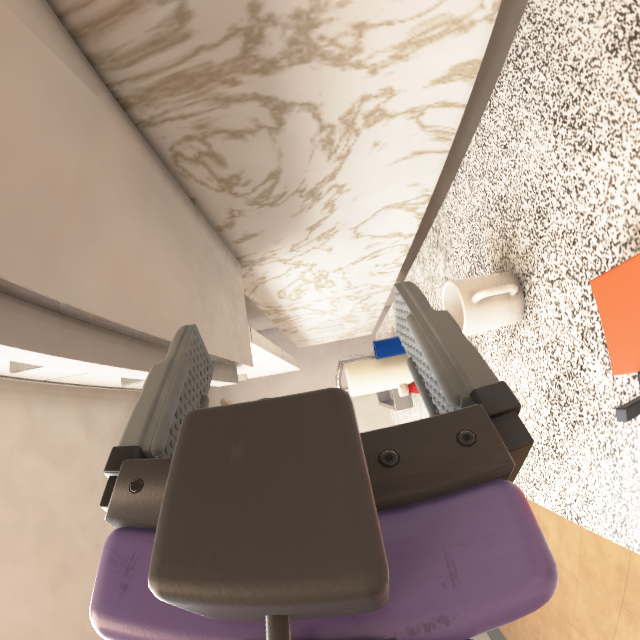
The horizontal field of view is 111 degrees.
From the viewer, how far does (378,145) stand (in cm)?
50.1

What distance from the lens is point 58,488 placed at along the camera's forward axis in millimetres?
1167

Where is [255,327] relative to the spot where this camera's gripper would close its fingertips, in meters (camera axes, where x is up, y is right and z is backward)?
(-0.067, -0.601, -2.938)

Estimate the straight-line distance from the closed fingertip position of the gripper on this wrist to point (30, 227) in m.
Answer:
0.223

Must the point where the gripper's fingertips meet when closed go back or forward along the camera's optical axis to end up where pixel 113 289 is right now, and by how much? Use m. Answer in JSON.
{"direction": "forward", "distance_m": 0.132}

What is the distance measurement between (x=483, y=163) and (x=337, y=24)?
1.066ft

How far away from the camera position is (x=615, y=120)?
0.179 metres

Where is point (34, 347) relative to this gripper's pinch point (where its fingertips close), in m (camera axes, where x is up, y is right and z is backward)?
(-0.018, -0.212, -0.032)

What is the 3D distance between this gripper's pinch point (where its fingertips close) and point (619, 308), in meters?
0.261

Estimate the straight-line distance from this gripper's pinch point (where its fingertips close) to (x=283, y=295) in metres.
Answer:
1.049

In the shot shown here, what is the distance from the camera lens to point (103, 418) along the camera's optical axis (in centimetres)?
172.4

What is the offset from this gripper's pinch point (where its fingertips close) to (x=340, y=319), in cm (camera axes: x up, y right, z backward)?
(0.6, 11.8, -158.1)

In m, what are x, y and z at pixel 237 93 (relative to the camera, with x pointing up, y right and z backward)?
(0.293, -0.107, -0.349)

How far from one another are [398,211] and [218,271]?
0.432m

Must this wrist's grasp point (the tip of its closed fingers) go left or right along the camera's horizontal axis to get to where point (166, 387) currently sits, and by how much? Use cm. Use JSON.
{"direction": "left", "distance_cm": 4.7}

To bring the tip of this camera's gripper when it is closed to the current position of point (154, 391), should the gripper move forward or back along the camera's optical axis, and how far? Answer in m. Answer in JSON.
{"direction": "back", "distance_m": 0.047}

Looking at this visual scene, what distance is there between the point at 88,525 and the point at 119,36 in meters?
2.088

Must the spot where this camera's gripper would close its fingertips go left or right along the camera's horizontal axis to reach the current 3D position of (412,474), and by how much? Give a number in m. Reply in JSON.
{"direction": "right", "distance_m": 0.029}

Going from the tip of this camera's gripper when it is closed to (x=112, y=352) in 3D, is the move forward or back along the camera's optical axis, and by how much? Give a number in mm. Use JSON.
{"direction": "forward", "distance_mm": 140}

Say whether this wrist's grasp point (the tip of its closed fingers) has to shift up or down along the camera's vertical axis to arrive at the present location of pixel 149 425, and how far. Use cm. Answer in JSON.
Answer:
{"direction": "down", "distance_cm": 3.2}
